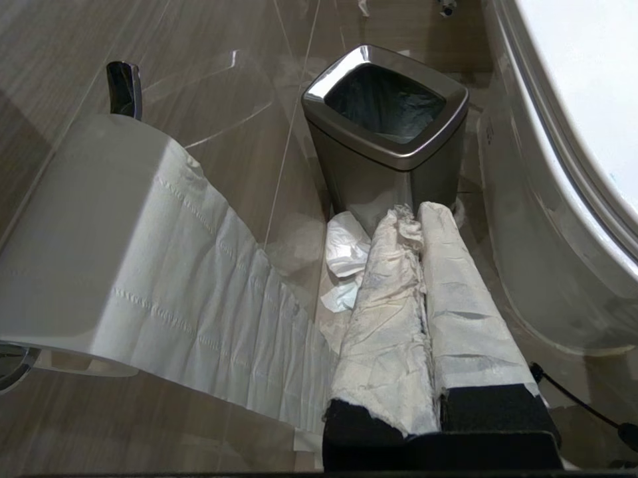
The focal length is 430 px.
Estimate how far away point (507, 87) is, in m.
0.498
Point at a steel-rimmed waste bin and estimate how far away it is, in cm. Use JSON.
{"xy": [384, 120], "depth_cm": 75.1}
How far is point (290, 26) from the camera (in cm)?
66.0
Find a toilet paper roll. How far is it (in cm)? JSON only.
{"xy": [80, 232], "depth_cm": 16.8}
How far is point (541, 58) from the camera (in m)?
0.427
